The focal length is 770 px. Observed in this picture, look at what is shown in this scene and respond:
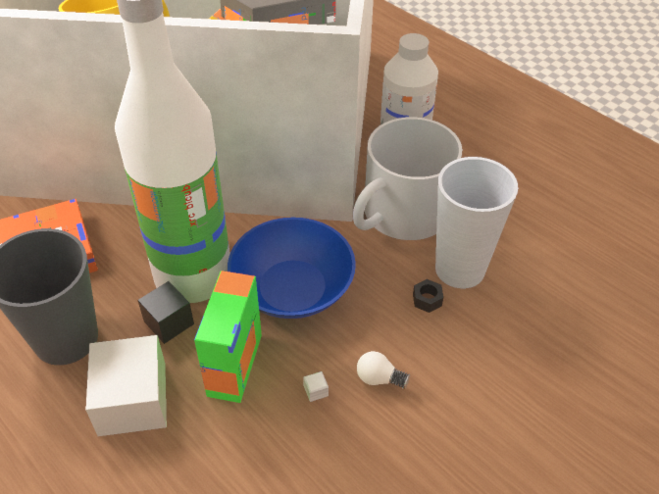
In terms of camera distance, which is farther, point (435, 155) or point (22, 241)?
point (435, 155)

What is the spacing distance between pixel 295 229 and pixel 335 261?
0.168ft

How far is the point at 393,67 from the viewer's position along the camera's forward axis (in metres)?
0.813

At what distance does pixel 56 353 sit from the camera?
0.657 m

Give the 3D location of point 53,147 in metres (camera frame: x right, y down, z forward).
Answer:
(-0.272, -0.098, 0.756)

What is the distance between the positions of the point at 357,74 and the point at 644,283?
0.339 meters

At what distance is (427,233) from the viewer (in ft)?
2.541

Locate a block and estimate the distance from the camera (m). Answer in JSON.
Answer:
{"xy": [126, 385], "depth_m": 0.612}

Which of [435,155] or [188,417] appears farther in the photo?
[435,155]

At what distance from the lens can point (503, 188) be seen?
687 millimetres

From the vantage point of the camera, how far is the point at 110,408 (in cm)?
60.1

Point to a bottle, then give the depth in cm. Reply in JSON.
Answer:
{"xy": [170, 160], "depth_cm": 59.0}

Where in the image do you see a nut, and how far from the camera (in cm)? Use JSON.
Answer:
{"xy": [429, 289], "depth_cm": 72.8}

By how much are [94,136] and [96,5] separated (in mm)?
194

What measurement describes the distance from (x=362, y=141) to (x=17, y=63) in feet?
1.224

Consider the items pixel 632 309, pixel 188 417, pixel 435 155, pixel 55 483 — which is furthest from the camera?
pixel 435 155

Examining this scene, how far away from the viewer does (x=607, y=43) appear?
6.790ft

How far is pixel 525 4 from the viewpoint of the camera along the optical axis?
219.7 cm

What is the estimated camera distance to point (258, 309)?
26.23 inches

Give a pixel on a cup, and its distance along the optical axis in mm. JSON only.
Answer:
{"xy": [467, 225], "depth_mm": 662}

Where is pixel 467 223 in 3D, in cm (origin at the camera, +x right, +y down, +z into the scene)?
(11.7, -2.0, 66.0)
